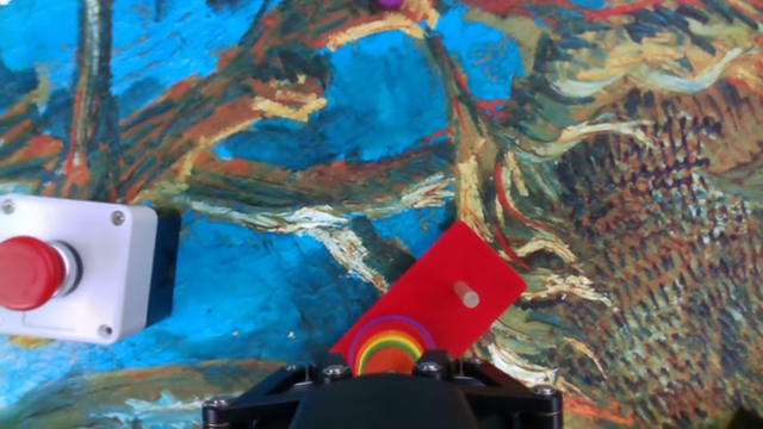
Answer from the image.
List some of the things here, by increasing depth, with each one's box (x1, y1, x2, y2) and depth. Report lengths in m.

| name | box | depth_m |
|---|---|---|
| red emergency stop button | [0, 236, 66, 311] | 0.239 |
| red board with peg | [331, 222, 526, 362] | 0.322 |

